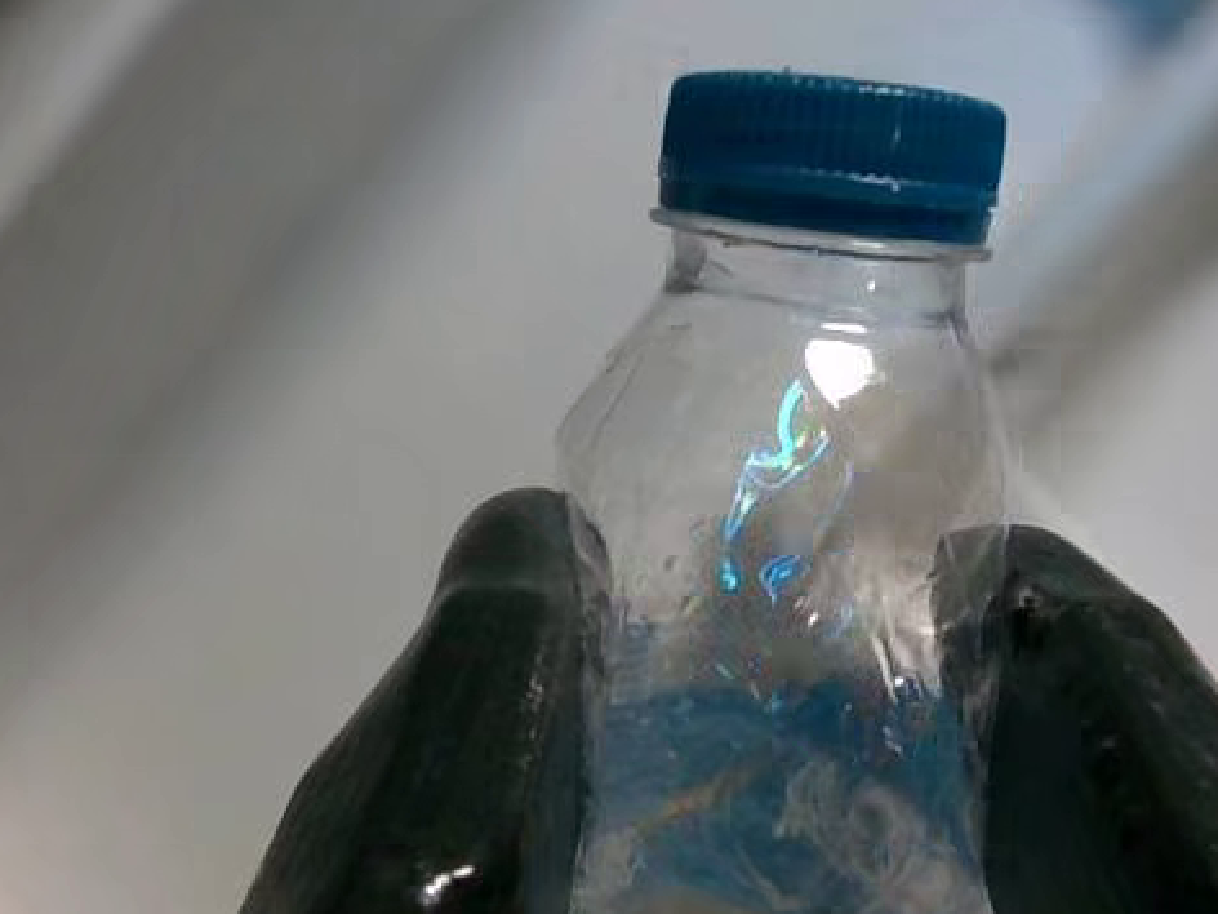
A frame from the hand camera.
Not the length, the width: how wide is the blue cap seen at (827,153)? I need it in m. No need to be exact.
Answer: 0.01 m
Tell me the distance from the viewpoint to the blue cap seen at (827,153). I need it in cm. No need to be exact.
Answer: 8 cm
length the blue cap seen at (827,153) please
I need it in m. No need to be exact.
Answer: 0.03 m
